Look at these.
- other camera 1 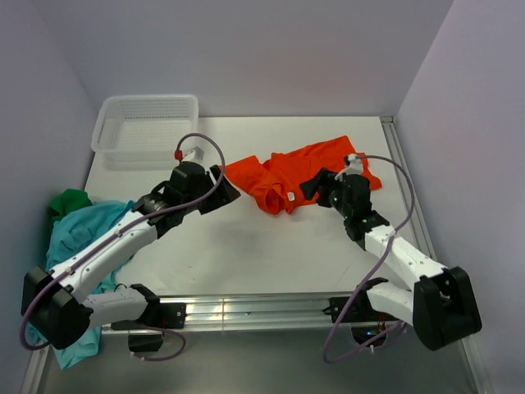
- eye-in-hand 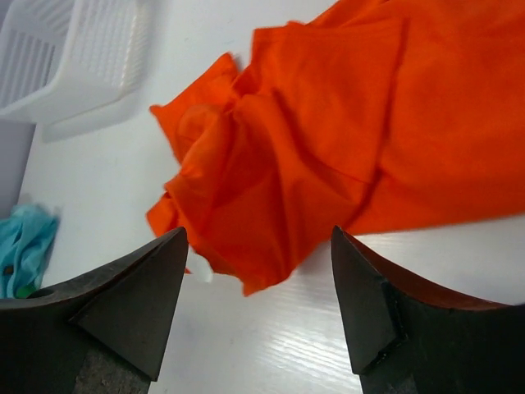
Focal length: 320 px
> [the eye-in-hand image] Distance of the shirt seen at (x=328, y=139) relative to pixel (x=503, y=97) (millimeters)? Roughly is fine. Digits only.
124
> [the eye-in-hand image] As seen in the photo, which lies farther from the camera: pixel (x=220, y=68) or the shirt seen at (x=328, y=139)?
pixel (x=220, y=68)
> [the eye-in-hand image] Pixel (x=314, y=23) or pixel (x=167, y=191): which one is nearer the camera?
pixel (x=167, y=191)
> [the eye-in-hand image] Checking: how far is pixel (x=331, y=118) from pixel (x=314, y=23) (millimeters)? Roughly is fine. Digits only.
111
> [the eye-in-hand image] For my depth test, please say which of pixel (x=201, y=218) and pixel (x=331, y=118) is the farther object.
pixel (x=331, y=118)
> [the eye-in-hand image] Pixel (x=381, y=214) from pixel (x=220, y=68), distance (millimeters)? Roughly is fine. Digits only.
265
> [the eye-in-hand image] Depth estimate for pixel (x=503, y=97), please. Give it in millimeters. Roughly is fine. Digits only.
213
